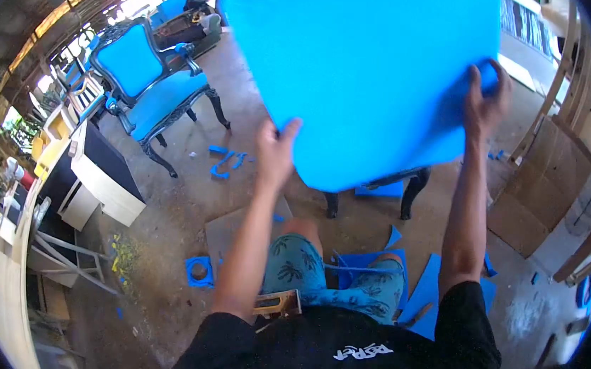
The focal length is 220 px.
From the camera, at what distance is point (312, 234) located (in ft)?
2.257

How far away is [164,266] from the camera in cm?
102.0

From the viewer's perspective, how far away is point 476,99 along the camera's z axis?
9.18 inches

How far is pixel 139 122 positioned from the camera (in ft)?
3.294

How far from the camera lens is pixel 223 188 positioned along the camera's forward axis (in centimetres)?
126.1

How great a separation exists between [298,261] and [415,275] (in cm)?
56.6

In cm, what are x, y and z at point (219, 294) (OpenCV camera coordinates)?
(-12.7, 18.9, 32.1)

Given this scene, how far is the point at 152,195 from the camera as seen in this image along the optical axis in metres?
1.356

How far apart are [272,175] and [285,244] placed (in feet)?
1.067

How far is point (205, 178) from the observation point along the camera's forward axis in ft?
4.397

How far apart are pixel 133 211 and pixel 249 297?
137.0 centimetres

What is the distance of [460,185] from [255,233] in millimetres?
365

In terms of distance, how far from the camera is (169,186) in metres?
1.358

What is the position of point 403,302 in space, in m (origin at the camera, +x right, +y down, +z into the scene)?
(0.415, 0.455, 0.674)

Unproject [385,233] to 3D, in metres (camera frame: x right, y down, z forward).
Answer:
(0.398, 0.216, 0.885)

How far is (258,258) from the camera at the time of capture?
355 millimetres
